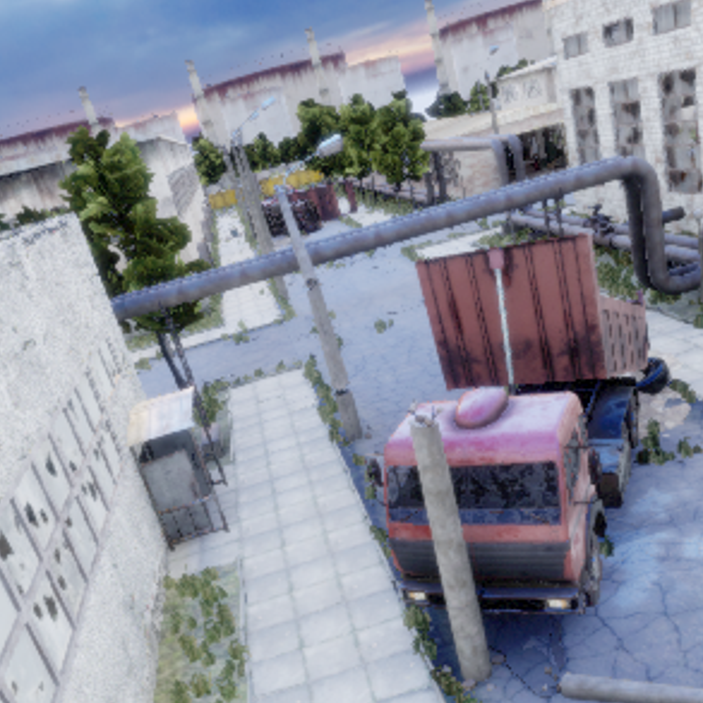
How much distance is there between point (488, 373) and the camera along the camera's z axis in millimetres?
14705

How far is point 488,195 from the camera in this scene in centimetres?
2441

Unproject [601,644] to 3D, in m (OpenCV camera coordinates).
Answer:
(4.02, 4.72, 11.75)

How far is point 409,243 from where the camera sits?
172ft

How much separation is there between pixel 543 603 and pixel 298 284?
38570 millimetres

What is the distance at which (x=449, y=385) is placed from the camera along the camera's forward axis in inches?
596

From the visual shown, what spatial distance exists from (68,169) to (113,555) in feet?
107

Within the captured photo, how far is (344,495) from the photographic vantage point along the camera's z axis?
1914 cm

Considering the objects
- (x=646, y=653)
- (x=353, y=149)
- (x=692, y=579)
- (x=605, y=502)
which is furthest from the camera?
(x=353, y=149)

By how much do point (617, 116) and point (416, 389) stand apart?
23.2m

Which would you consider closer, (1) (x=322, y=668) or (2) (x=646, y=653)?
(2) (x=646, y=653)

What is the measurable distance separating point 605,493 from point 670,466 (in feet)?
10.5

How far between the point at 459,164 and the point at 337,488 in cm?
4633

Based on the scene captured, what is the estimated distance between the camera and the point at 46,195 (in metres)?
41.9

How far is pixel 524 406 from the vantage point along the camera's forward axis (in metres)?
12.0

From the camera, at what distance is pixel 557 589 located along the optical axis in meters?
11.2

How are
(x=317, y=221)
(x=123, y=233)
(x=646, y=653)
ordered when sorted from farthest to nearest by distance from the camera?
(x=317, y=221) → (x=123, y=233) → (x=646, y=653)

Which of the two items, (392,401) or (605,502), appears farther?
(392,401)

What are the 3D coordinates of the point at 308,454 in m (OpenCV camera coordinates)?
(-1.24, 3.10, 22.27)

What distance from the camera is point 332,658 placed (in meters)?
13.1

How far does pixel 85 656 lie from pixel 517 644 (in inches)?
268

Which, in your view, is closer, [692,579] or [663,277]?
[692,579]

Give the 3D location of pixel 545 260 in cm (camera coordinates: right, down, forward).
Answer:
(333, -148, 1336)
